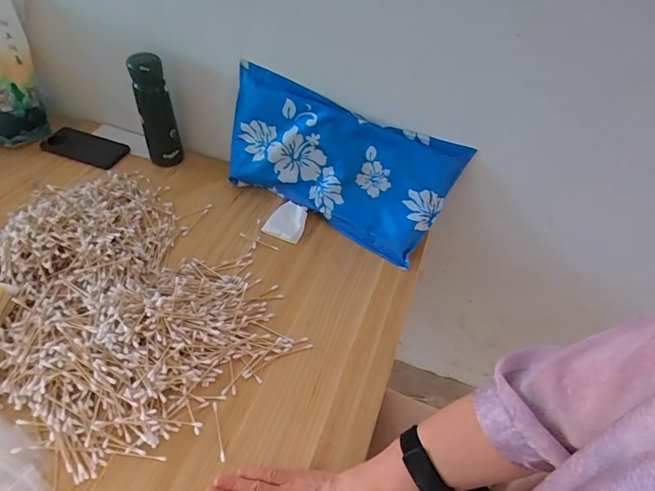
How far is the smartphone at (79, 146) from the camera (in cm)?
75.1
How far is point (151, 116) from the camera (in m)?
0.654
